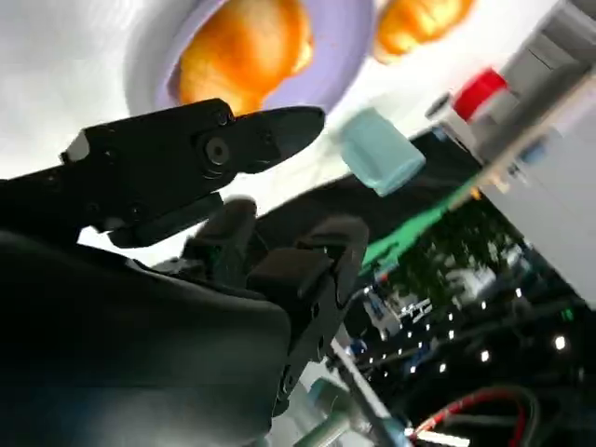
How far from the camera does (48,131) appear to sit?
222 millimetres

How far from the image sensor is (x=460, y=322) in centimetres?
430.1

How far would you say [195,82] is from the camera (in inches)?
8.73

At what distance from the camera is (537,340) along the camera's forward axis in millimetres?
3727

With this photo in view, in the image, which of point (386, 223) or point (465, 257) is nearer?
point (386, 223)

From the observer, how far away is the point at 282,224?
2.917 ft

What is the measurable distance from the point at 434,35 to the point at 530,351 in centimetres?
438.4

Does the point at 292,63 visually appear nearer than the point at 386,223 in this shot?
Yes

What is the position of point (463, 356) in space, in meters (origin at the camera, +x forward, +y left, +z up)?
(4.283, -1.948, -1.532)

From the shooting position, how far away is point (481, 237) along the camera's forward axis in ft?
11.970

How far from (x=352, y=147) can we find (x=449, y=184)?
2.209 feet

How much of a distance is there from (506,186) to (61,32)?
2721mm

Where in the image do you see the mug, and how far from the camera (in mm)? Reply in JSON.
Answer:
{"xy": [377, 158], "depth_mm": 460}

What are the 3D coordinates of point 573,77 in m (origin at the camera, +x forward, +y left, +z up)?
(1.659, -1.262, 0.686)

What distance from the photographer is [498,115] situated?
6.160ft

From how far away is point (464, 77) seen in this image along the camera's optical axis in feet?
2.026

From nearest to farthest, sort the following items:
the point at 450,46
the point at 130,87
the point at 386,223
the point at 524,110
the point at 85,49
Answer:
1. the point at 85,49
2. the point at 130,87
3. the point at 450,46
4. the point at 386,223
5. the point at 524,110

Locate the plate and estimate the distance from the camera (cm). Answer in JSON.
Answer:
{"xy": [340, 47], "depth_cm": 32.1}

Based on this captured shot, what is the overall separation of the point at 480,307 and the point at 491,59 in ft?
13.446
